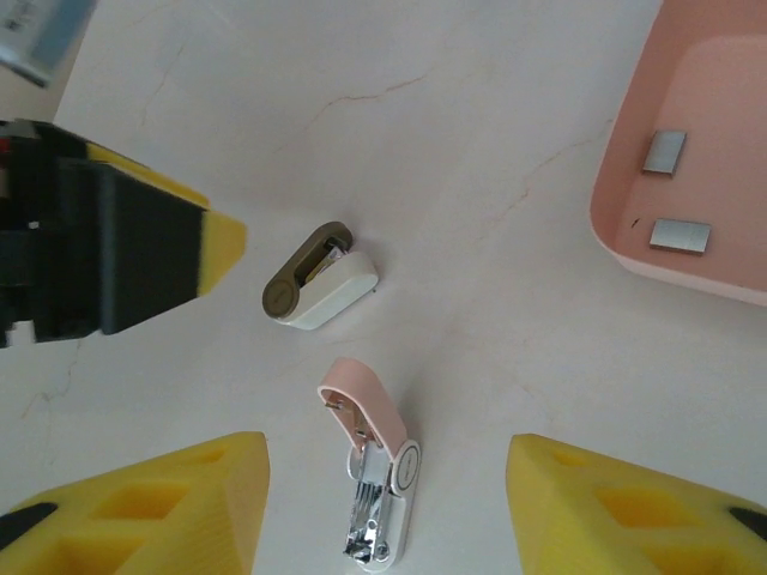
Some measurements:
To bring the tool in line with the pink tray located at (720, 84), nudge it right.
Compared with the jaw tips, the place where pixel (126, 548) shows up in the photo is lower.
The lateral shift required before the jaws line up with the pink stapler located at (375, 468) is 0.5 cm left.
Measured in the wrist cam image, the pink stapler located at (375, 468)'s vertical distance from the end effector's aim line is 10.4 cm down.
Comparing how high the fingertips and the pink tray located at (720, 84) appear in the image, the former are lower.
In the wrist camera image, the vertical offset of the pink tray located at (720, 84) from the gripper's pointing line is 6.0 cm up.
